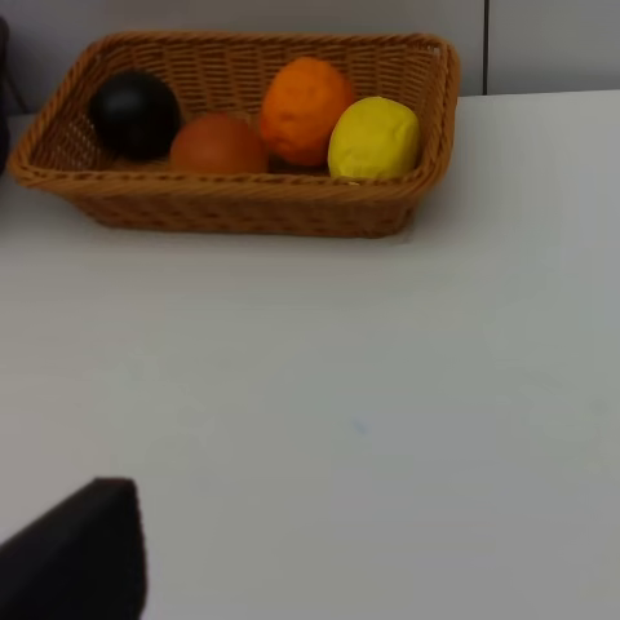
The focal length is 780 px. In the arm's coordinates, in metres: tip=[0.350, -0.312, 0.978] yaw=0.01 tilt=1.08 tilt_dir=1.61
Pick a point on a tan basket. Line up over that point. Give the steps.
Tan basket: at (231, 200)
Going straight down, the gripper lands: below the image
Offset right in the image ≈ -0.131 m
Offset up in the image ≈ 0.327 m
Image right, in the arm's axes = (cos(yaw), sin(yaw)) = (cos(0.01), sin(0.01)) = (1.000, 0.010)
Image up, in the arm's axes = (-sin(yaw), cos(yaw)) = (-0.010, 1.000)
Move = offset right × image right + offset up × image up = -0.131 × (1.000, 0.010) + 0.327 × (-0.010, 1.000) = (-0.134, 0.326) m
Goal = tip + move = (0.350, -0.312) + (-0.134, 0.326) = (0.216, 0.014) m
Length of the move = √((-0.134)² + 0.326²) = 0.352 m
Lined up before moving (within 0.02 m)? 0.352 ≥ 0.02, so no
